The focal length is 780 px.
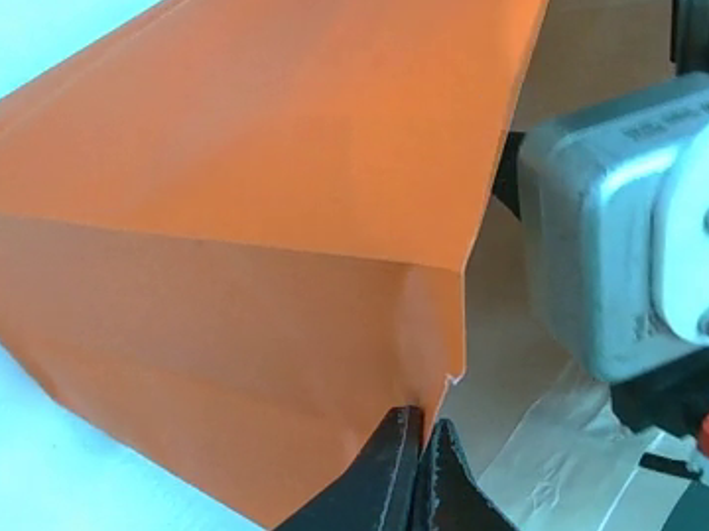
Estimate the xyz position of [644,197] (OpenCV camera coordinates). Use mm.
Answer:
(44, -10, 114)

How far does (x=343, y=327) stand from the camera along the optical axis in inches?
5.69

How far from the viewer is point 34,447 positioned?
1.122ft

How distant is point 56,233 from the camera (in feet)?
0.668

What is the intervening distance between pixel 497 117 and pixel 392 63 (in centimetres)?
2.7

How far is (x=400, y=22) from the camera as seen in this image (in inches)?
6.23

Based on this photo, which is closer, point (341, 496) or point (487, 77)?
point (341, 496)

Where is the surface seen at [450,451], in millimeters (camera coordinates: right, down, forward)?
(15, 28, 116)

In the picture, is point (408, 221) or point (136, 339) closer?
point (408, 221)

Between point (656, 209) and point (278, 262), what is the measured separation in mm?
69

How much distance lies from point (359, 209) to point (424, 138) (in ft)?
0.056

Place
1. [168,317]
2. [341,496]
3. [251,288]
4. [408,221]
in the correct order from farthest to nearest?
[168,317] > [251,288] > [408,221] > [341,496]

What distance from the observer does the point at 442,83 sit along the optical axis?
14.4 cm

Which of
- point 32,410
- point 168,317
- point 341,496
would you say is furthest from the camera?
point 32,410

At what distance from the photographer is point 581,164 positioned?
4.71 inches

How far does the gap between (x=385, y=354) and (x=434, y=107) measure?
0.045m

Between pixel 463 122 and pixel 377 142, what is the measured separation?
0.053 feet

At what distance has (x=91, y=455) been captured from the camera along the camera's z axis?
352mm

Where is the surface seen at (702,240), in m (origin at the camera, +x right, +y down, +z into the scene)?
(0.054, -0.004, 0.115)

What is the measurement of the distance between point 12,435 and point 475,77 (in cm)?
27.9

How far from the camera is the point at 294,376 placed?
0.537 feet

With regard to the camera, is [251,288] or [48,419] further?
[48,419]

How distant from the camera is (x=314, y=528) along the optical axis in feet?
0.288
